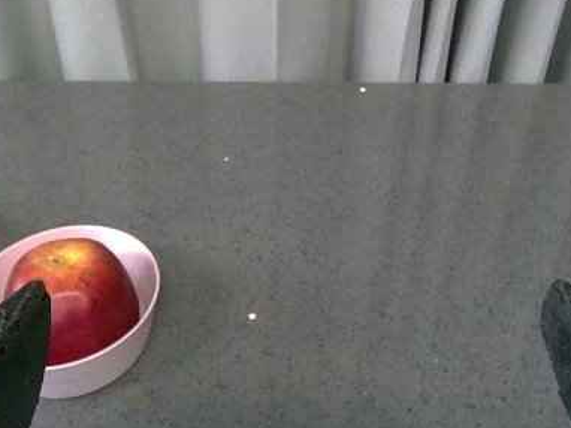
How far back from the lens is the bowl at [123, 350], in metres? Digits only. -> 0.347
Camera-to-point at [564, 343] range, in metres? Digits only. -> 0.099
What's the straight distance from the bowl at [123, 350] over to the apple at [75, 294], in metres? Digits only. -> 0.043
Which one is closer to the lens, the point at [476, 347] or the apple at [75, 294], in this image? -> apple at [75, 294]
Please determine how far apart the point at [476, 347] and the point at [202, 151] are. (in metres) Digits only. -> 0.310
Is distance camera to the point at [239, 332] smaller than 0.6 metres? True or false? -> true
